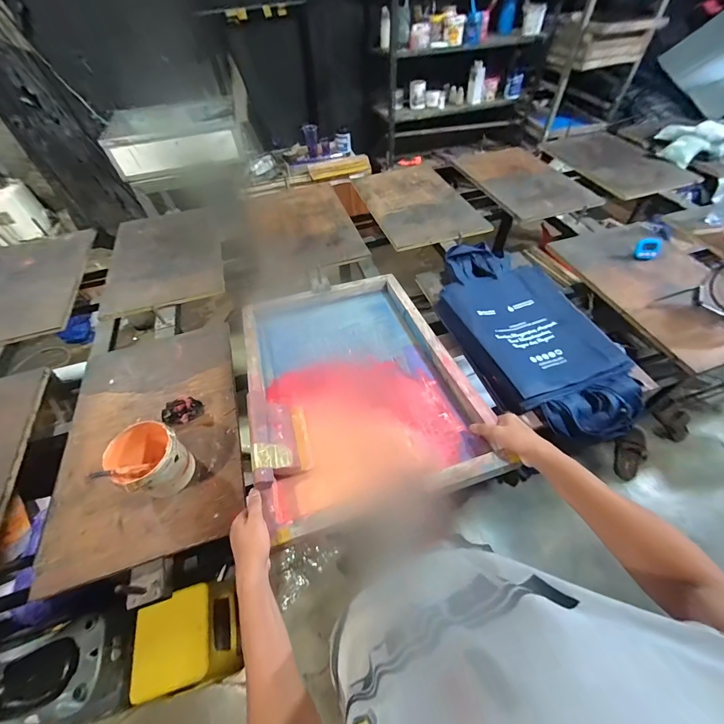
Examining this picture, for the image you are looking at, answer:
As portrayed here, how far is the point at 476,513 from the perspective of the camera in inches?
57.06

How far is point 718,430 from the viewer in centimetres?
182.3

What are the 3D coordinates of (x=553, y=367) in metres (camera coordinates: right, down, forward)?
(0.485, 0.014, 0.827)

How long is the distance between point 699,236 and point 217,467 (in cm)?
190.7

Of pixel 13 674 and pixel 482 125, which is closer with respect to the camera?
pixel 13 674

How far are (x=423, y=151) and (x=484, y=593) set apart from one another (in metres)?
2.829

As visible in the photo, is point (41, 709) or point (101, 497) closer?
point (101, 497)

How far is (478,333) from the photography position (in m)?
0.882

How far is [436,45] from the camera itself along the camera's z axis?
209.3 centimetres

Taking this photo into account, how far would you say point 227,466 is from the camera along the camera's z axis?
0.739m

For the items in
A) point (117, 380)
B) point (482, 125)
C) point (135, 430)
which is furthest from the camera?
point (482, 125)

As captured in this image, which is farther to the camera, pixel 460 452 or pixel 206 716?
pixel 206 716

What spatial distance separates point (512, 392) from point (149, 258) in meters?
1.402

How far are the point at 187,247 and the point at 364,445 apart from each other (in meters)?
1.187

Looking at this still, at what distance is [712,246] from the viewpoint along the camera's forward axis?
1254mm

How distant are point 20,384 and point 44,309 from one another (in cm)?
60.2

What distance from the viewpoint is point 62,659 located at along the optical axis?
1.085 metres

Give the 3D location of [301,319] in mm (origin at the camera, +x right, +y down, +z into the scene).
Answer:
(-172, -121, 926)

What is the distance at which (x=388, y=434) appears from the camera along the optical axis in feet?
2.166

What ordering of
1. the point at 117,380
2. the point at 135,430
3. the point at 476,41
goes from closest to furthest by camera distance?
1. the point at 135,430
2. the point at 117,380
3. the point at 476,41

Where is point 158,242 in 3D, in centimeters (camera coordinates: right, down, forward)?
(-83.4, -49.2, 133.9)

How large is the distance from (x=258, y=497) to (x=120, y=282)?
114.2 centimetres

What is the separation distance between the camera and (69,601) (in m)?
1.163
